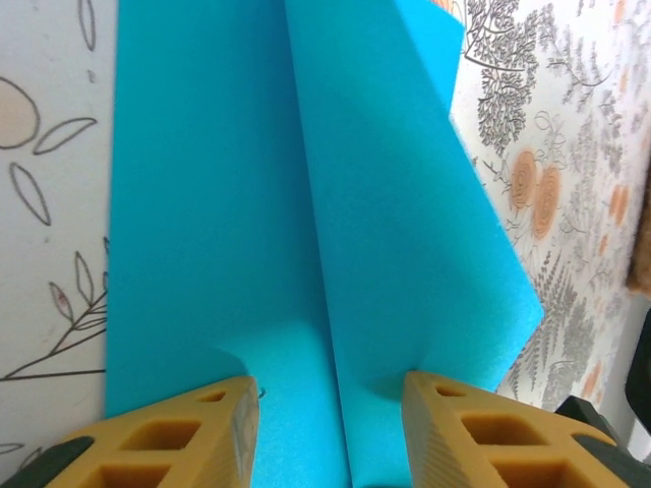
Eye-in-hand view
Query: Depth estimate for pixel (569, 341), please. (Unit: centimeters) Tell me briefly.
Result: The scene depth at pixel (569, 341) is 32.7 cm.
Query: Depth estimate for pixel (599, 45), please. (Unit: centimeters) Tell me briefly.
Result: The scene depth at pixel (599, 45) is 22.4 cm.
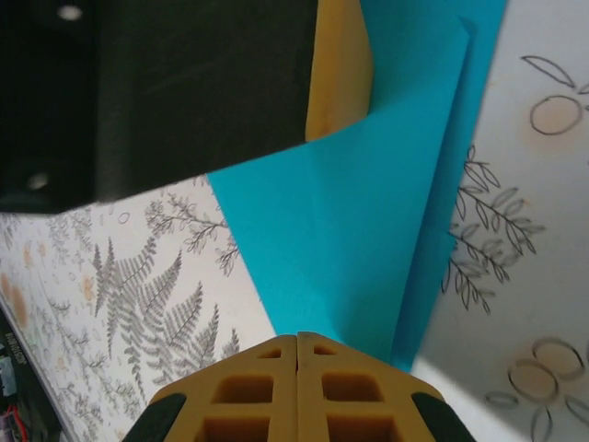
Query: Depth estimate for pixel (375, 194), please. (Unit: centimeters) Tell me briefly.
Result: The scene depth at pixel (375, 194) is 9.9 cm.
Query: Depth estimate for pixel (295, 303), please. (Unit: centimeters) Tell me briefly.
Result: The scene depth at pixel (295, 303) is 12.1 cm.
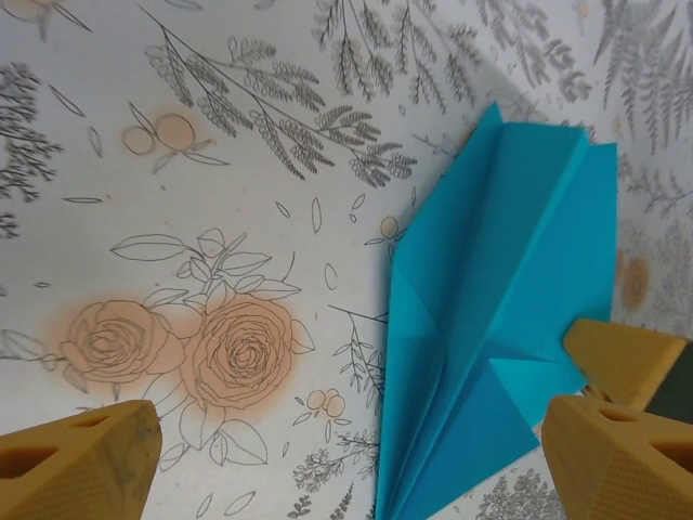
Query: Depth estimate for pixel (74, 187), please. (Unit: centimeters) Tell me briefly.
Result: The scene depth at pixel (74, 187) is 11.9 cm.
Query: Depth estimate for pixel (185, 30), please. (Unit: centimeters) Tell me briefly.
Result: The scene depth at pixel (185, 30) is 13.0 cm.
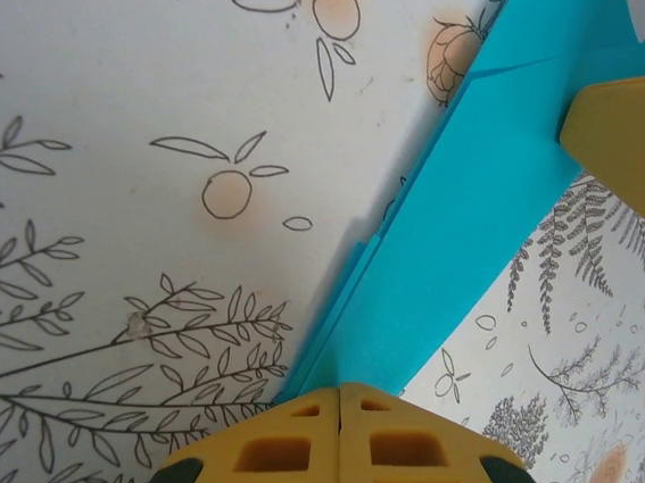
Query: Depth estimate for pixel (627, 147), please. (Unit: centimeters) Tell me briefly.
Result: The scene depth at pixel (627, 147) is 10.2 cm.
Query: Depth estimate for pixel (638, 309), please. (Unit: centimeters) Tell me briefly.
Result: The scene depth at pixel (638, 309) is 18.7 cm.
